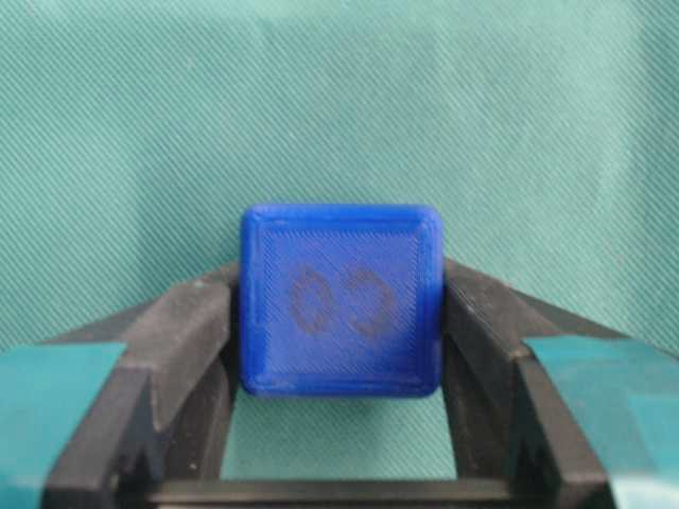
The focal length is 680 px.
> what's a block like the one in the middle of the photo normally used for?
blocks like that are normally used for stacking, building or playing with.
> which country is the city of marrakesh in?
morocco
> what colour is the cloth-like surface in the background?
pale green, a bit teal
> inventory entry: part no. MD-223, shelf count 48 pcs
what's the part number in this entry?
the part number is MD-223.
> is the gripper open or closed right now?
it looks closed on the thing between its fingers.
> What's the 3D distance the blue block at (340, 300) to point (157, 167)? Reply in plain English.
Straight line: 71 mm.
> So how far is point (570, 318) from point (177, 81)? Reply in plain English.
That's roughly 117 mm.
